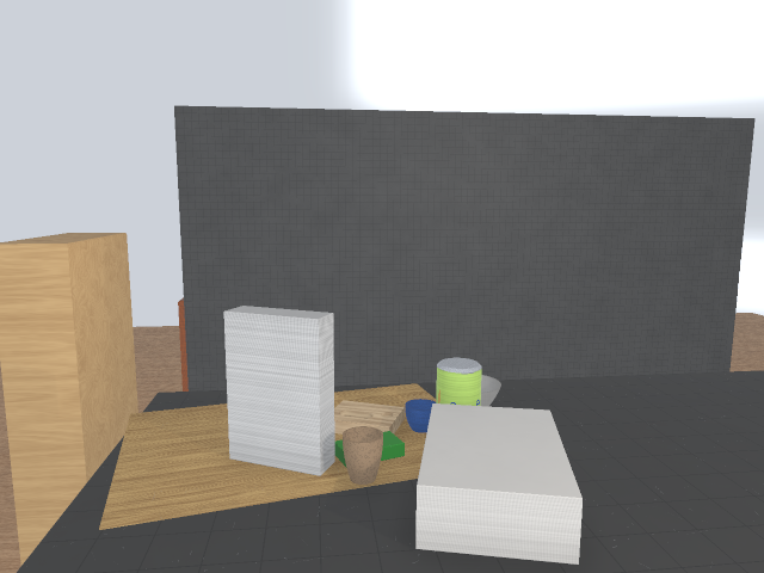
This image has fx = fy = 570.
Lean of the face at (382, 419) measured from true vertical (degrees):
85
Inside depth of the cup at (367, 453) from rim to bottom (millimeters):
58
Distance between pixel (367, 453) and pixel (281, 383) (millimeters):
145
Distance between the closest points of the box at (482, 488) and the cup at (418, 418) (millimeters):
53
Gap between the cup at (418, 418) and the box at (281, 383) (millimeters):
148
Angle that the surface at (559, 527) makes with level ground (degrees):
90
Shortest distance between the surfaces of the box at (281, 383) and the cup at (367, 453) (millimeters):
28
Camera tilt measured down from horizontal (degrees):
9
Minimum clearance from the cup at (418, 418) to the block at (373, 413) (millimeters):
11
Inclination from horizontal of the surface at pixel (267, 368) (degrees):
90
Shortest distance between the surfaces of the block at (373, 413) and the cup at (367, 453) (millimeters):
101
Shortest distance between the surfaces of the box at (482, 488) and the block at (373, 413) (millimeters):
70
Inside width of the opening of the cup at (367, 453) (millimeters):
48
